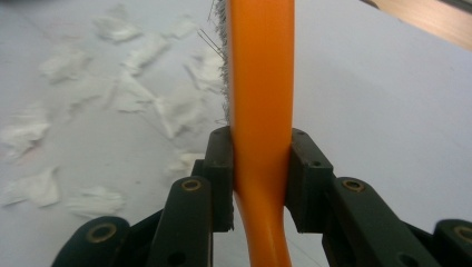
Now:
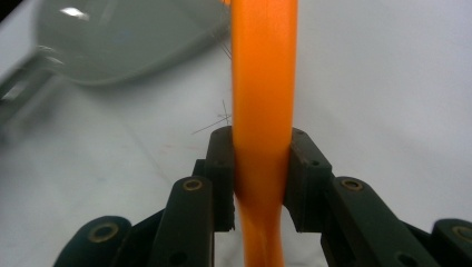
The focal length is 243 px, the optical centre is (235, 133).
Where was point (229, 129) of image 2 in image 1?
on the gripper
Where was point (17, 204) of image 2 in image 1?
out of view
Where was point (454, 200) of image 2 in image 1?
[189, 32]
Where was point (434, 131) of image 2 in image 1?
[186, 11]
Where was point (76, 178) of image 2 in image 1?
out of view
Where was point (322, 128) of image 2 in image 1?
[140, 12]
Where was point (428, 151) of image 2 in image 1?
[183, 17]
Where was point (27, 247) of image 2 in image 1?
out of view
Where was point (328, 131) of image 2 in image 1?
[143, 13]
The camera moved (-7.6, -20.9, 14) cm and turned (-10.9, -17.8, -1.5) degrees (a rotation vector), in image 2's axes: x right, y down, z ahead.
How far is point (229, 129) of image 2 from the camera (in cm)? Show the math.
Same point in image 1: it moves with the camera, so can't triangulate
Estimated depth ≈ 11.4 cm
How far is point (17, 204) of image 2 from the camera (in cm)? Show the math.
Same point in image 1: out of view, so can't triangulate
Estimated depth ≈ 20.9 cm
